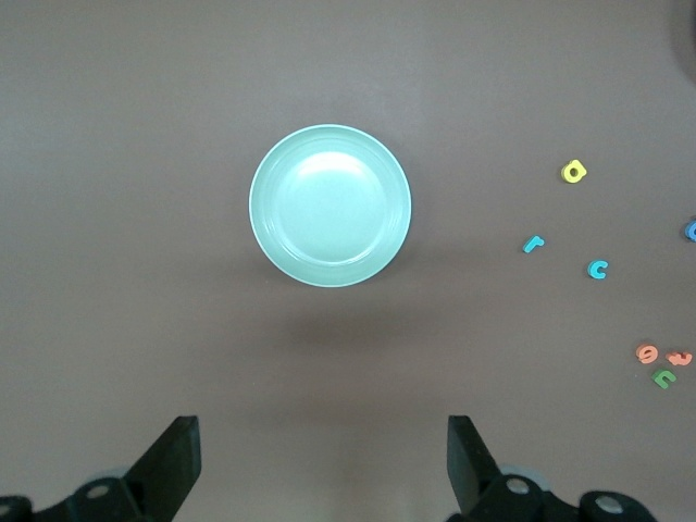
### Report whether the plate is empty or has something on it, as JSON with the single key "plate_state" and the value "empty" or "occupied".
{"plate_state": "empty"}

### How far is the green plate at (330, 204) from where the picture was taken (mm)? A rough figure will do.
approx. 533 mm

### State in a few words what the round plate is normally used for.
Serving food

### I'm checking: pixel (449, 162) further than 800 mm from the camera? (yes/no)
no

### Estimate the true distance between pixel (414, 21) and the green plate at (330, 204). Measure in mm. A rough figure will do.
approx. 239 mm

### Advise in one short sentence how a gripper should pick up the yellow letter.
Pinch it gently by its opposite sides, keeping the fingertips low to the surface.

